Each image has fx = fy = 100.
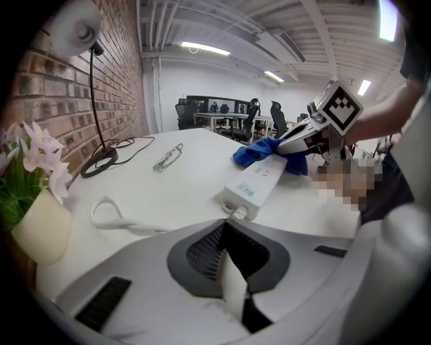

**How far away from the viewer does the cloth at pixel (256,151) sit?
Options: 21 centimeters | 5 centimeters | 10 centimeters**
21 centimeters

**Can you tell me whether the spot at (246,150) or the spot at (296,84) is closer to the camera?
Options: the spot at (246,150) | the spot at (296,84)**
the spot at (246,150)

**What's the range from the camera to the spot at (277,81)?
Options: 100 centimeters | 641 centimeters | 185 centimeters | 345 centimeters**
345 centimeters

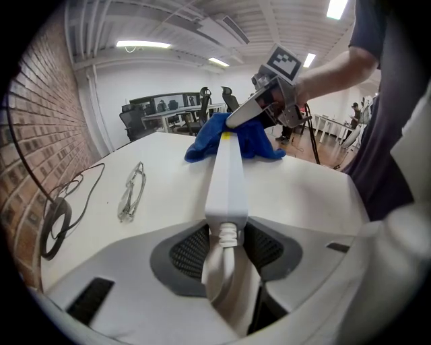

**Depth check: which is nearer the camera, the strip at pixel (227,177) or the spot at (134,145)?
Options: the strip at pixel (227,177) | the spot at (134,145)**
the strip at pixel (227,177)

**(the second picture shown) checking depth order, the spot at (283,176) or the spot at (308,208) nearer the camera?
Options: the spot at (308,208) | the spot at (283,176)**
the spot at (308,208)

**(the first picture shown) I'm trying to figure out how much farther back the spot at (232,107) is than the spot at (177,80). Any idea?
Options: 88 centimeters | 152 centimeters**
152 centimeters

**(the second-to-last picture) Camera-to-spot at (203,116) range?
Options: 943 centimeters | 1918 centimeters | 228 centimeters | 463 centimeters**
228 centimeters

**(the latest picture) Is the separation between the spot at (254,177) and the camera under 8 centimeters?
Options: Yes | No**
No

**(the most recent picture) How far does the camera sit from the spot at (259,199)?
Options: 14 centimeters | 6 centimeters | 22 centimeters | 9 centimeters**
14 centimeters

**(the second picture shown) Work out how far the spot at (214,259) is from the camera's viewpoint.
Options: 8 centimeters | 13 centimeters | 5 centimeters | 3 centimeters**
8 centimeters

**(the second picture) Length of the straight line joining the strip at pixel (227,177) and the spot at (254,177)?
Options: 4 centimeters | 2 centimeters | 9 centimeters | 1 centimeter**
9 centimeters

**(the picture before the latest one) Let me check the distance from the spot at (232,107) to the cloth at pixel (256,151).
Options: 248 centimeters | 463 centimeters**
463 centimeters

